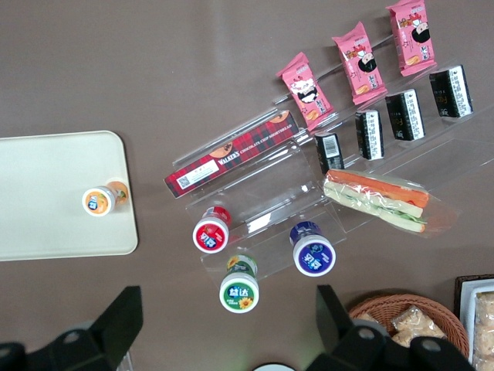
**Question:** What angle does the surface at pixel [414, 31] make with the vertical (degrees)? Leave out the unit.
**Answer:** 89

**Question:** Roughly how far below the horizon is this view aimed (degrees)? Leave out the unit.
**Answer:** 78

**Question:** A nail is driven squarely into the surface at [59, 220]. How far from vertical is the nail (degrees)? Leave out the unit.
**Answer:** 0

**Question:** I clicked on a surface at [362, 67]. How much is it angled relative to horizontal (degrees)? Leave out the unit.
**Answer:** 3

